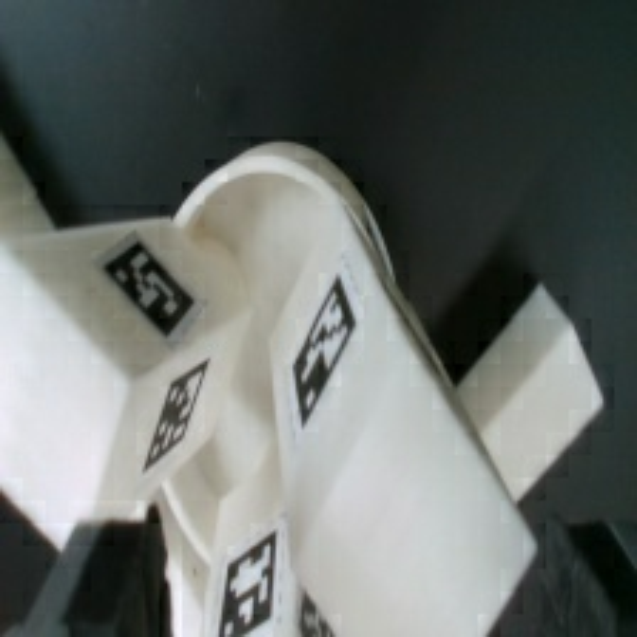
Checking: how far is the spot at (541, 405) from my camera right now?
The spot at (541, 405) sits 16 centimetres from the camera.
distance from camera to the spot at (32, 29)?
The distance from the camera to the spot at (32, 29) is 18 centimetres.
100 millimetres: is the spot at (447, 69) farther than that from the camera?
Yes.
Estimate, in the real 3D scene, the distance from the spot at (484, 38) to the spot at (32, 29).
The Euclidean distance from the spot at (484, 38) to the spot at (32, 29) measures 18 centimetres.
